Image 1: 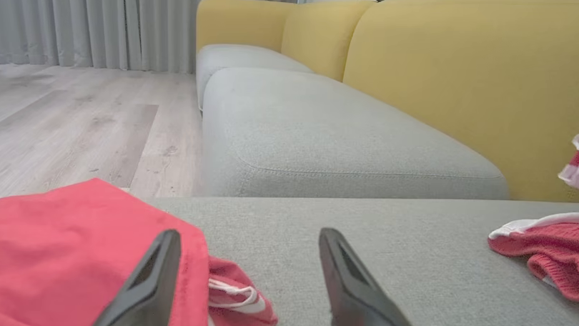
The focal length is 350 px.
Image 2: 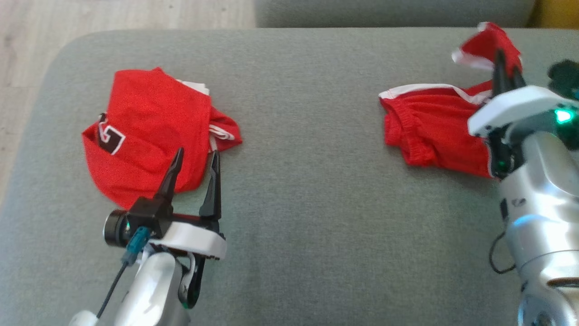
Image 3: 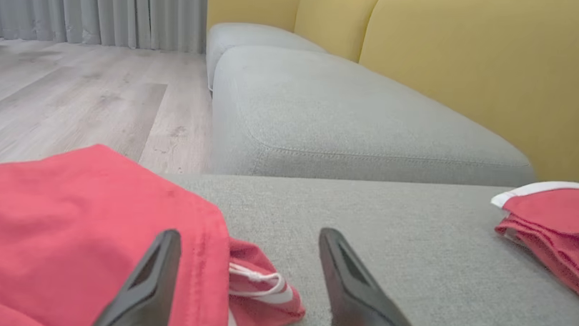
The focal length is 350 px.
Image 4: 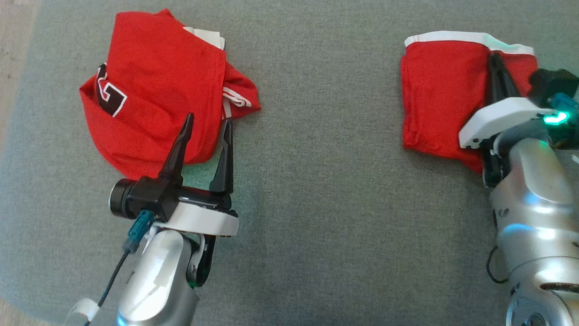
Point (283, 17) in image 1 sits 2.66 metres from the camera.
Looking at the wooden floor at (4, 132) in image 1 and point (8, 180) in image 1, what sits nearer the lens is point (8, 180) in image 1.
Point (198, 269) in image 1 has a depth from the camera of 0.18 metres.
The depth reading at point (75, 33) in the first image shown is 3.06 metres.
